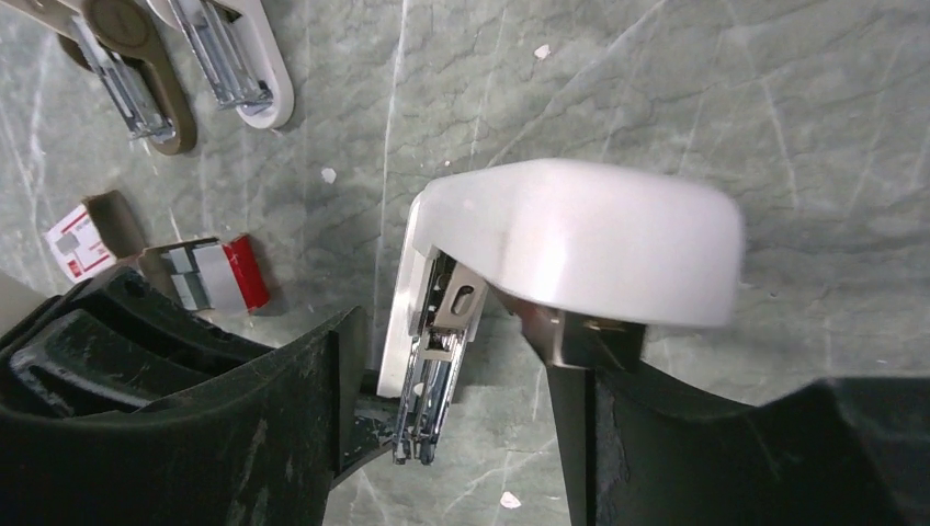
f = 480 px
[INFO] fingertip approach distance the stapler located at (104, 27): 11.2 cm
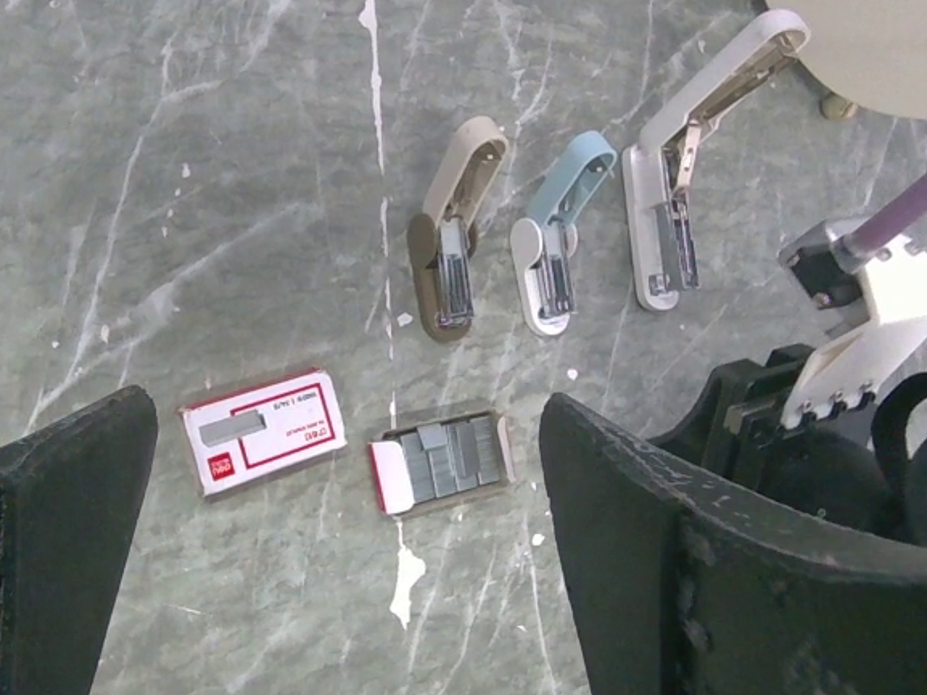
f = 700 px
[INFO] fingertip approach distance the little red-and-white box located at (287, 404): 8.5 cm
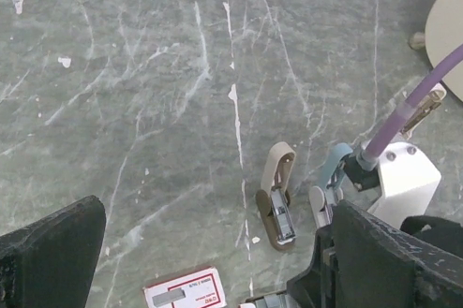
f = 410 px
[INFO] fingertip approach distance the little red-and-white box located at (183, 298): 4.7 cm
